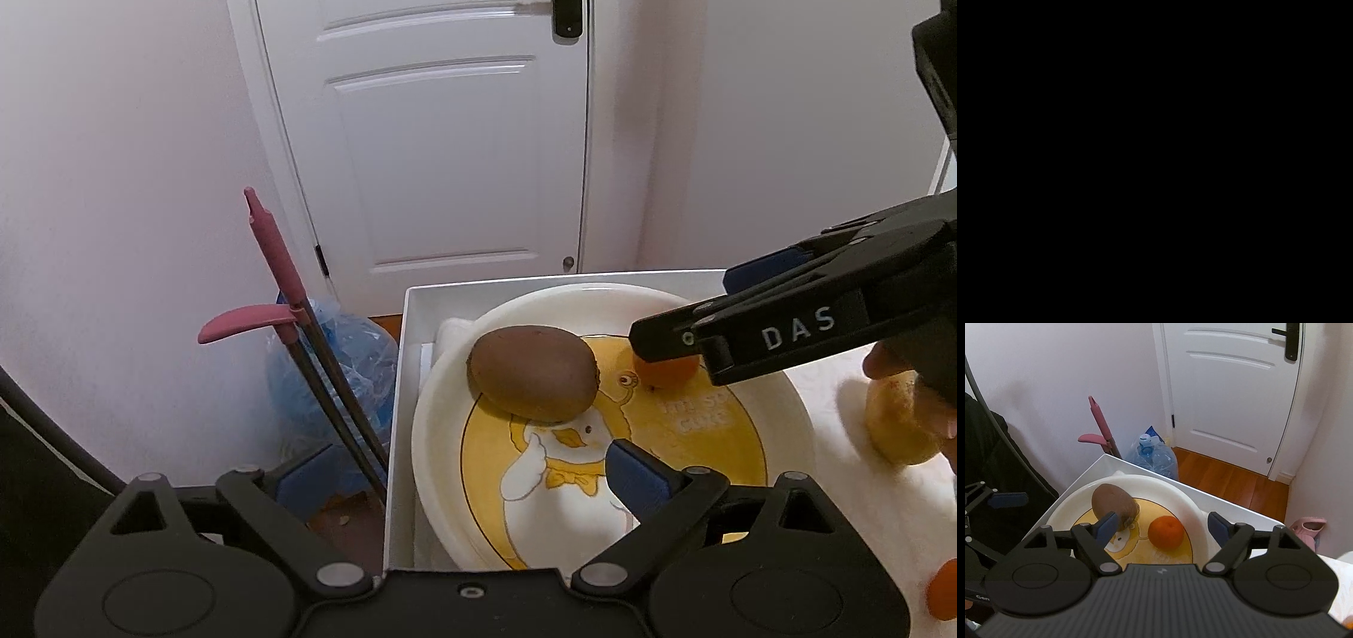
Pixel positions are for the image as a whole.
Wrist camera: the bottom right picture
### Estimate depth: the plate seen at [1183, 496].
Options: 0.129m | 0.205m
0.205m

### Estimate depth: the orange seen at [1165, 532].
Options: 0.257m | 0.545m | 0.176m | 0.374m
0.176m

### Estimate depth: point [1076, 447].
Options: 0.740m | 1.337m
0.740m

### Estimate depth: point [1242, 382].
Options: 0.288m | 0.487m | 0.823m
0.823m

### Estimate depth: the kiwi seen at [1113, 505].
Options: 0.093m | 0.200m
0.200m

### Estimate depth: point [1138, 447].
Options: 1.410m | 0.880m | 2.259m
0.880m

